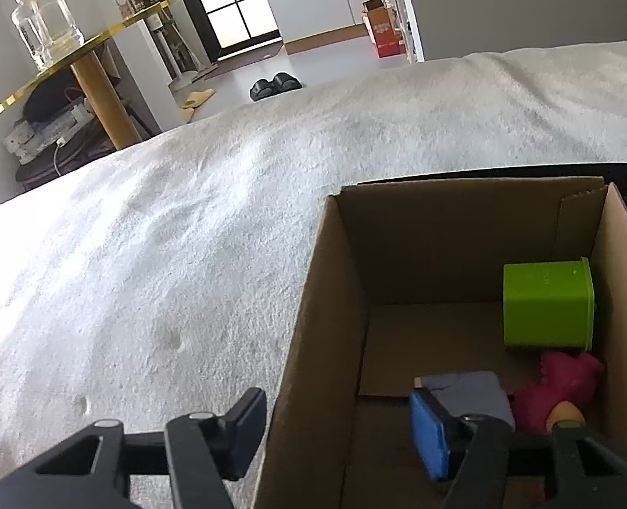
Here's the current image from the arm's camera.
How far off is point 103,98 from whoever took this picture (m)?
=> It's about 0.95 m away.
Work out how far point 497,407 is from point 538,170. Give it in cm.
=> Estimated: 20 cm.
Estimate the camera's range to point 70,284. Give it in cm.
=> The depth is 47 cm.
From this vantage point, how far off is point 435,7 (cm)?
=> The camera is 128 cm from point 435,7.
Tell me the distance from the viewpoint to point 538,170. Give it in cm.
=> Roughly 28 cm from the viewpoint.
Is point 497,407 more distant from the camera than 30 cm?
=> No.
